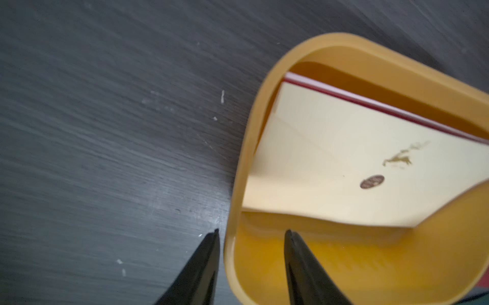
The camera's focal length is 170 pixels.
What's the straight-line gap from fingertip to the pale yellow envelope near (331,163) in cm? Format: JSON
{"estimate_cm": 8.2}

